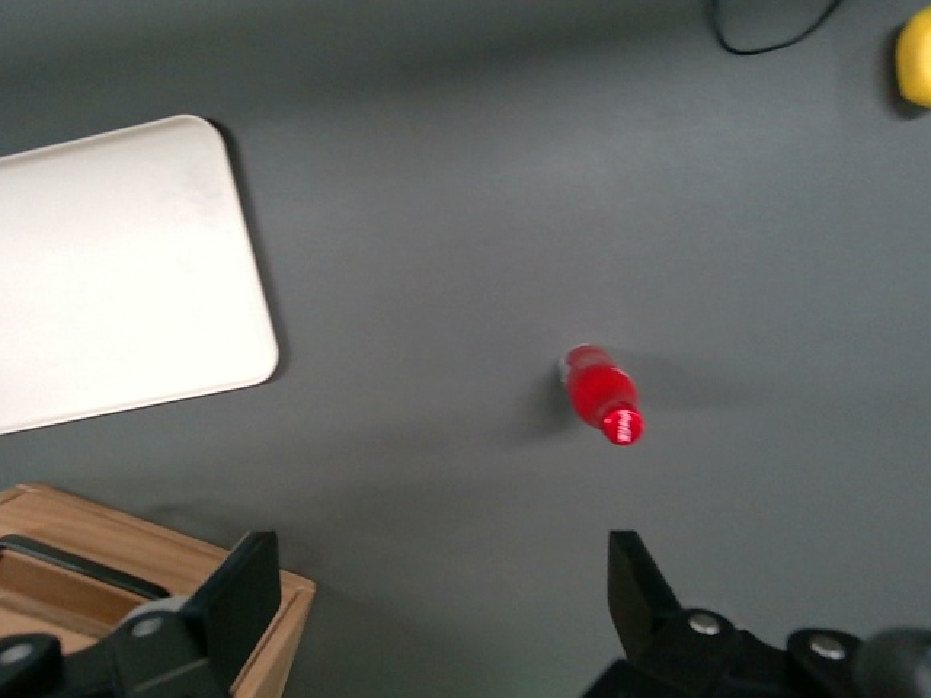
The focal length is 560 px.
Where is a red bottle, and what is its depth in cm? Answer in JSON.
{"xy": [602, 391], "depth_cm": 42.9}
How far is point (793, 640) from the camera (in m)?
0.092
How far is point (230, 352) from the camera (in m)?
0.582
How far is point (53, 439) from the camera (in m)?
0.609
